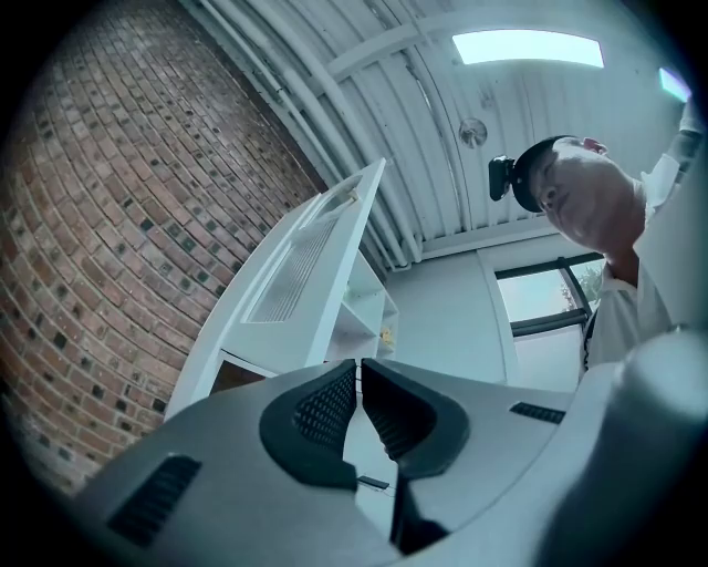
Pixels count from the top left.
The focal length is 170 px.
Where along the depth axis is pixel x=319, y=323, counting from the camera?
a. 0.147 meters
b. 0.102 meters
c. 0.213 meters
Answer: a
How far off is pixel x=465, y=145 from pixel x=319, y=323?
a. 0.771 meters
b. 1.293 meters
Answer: b
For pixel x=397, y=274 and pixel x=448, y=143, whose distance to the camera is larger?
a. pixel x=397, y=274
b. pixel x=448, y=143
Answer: a
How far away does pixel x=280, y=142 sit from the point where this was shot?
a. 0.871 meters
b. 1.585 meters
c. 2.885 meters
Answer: a
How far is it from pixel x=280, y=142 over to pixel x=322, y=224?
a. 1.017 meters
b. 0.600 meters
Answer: a
